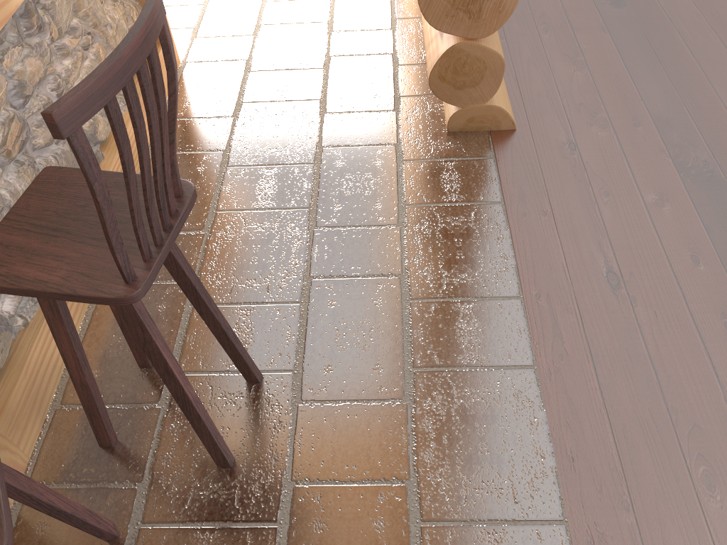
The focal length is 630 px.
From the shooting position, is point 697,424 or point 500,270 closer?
point 697,424

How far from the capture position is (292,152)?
9.75 ft

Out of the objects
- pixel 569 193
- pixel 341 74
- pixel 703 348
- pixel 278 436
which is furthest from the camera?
pixel 341 74

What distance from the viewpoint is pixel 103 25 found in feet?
8.82

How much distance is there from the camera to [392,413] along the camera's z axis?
2.04 metres

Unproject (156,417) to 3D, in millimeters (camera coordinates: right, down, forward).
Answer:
(-683, 479, 2077)

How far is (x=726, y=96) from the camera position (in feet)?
10.1

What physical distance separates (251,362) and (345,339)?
0.35m

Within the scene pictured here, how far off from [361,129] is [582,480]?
189cm

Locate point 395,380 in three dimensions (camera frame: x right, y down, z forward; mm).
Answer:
(107, 363, 2123)

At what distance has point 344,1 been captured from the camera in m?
3.95

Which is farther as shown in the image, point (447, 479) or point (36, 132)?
point (36, 132)

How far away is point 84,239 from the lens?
142 centimetres

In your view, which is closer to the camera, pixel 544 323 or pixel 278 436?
pixel 278 436

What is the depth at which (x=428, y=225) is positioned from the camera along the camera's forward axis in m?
2.60

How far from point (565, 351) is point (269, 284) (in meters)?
1.11

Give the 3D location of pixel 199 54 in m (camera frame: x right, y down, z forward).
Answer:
(-0.94, -1.25, 3.61)

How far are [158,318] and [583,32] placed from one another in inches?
110

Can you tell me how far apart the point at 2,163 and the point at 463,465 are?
1.74m

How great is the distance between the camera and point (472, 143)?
294 cm

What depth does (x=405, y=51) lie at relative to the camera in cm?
351

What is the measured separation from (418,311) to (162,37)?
1376mm

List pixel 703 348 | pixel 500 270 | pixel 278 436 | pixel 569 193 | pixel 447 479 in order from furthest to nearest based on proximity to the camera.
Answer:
pixel 569 193 → pixel 500 270 → pixel 703 348 → pixel 278 436 → pixel 447 479
